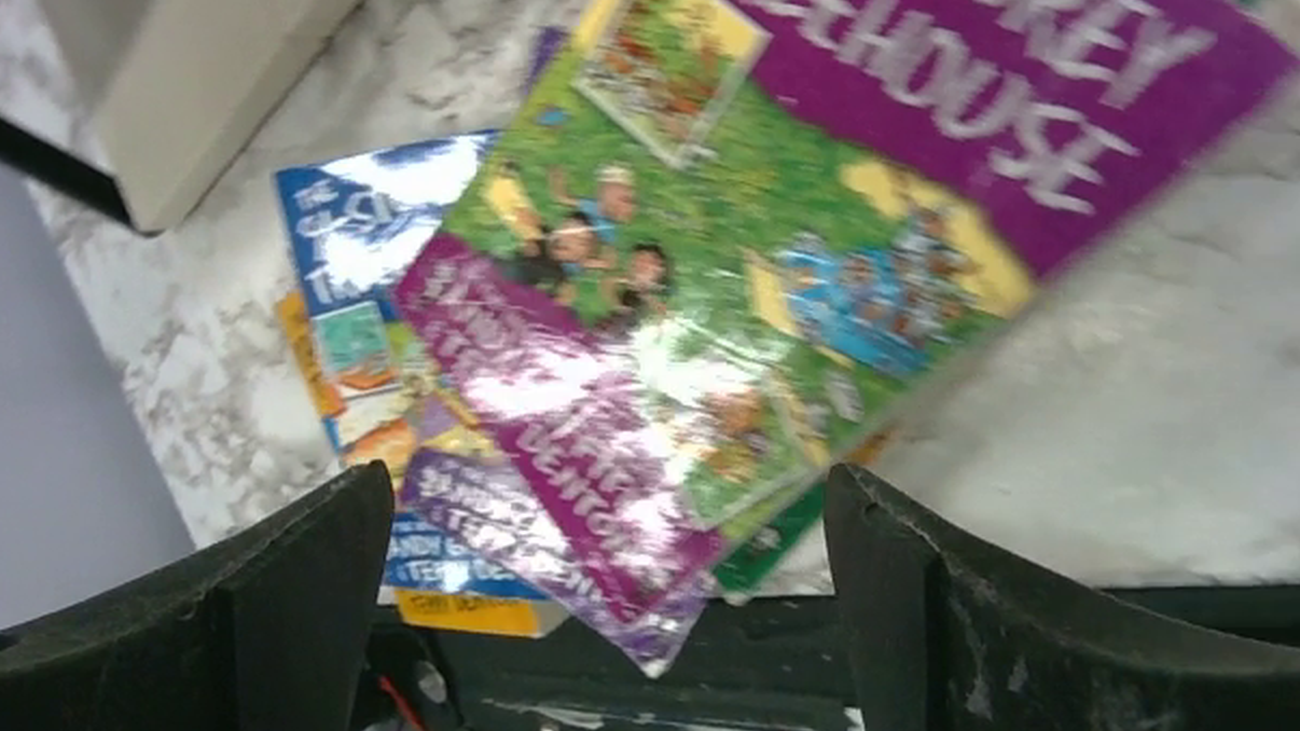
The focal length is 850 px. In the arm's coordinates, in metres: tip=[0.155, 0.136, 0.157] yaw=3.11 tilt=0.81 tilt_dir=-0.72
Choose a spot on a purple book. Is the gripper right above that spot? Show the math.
Purple book: at (869, 89)
Going straight down, the gripper lands at: (800, 370)
Gap right in the picture ≈ 0.006 m
Gap up in the picture ≈ 0.062 m
Picture right, in the arm's axes = (cos(yaw), sin(yaw)) = (cos(3.11), sin(3.11)) = (-1.000, 0.032)
Picture up, in the arm's axes = (-sin(yaw), cos(yaw)) = (-0.032, -1.000)
Move = gap right × picture right + gap up × picture up = 0.006 × (-1.000, 0.032) + 0.062 × (-0.032, -1.000) = (-0.008, -0.062) m
Target = tip + move = (0.155, 0.136) + (-0.008, -0.062) = (0.147, 0.074) m
Length of the move = √((-0.008)² + (-0.062)²) = 0.063 m
Lined up (within 0.02 m)? 0.063 ≥ 0.02, so no
